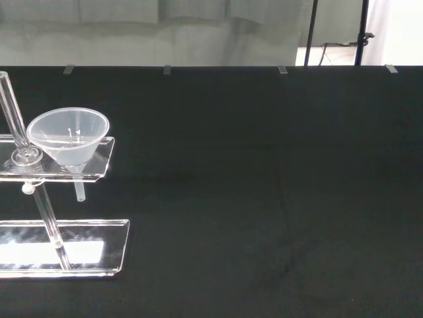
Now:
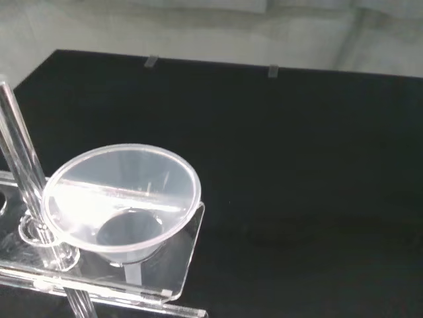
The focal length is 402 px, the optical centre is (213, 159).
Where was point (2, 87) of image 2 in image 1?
[5, 78]
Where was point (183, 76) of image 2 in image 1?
[97, 77]
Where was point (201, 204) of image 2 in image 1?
[112, 138]
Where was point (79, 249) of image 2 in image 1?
[47, 164]
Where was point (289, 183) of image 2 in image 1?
[180, 143]
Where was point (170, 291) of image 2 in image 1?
[99, 174]
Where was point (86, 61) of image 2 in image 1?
[14, 72]
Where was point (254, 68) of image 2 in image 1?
[153, 68]
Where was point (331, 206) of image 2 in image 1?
[208, 154]
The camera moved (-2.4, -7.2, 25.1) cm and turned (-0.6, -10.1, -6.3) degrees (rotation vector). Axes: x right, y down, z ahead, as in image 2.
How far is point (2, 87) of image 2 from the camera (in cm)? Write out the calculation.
Match in image 1: (5, 78)
Lens distortion: small
Without the rotation = (5, 78) rotated by (0.6, 10.1, 6.3) degrees = (97, 62)
Disparity in x = 97 - 2 = 95 px
Pixels from centre = 97 - 213 = -116 px
Depth = (focal length * move right - pixels from centre * move ahead) / disparity = (402 * (-2.4) - (-116) * 25.1) / 95 = (-964.8 - (-2911.6)) / 95 = 1946.8 / 95 = 20.5 cm
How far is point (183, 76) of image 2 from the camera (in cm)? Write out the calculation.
Match in image 1: (97, 77)
Lens distortion: small
Without the rotation = (97, 77) rotated by (0.6, 10.1, 6.3) degrees = (180, 67)
Disparity in y = 67 - 76 = -9 px, too small to triangulate
Depth ~ 77.9 cm
